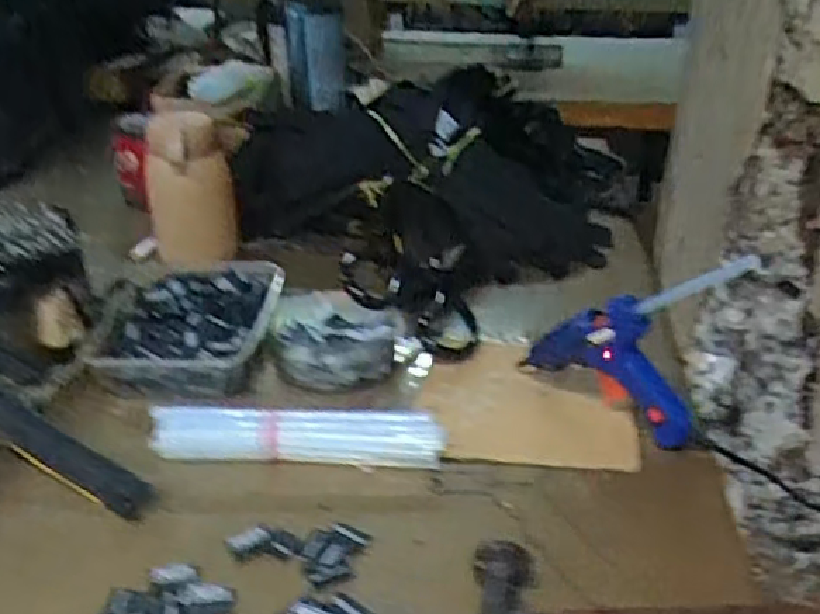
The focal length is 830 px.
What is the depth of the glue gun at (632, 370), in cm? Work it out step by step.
Opposite edges: (760, 258), (653, 440)
Real span: about 14.3 cm
Span in the image = sqrt((760 - 653)^2 + (440 - 258)^2) = 211 px
Distance from the camera = focal length * real span / span in the image = 830 * 14.3 / 211 = 56.3 cm
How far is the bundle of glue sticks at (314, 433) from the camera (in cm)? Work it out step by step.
Opposite edges: (151, 431), (445, 441)
Real span: about 19.4 cm
Span in the image = sqrt((445 - 151)^2 + (441 - 431)^2) = 294 px
Distance from the camera = focal length * real span / span in the image = 830 * 19.4 / 294 = 54.8 cm
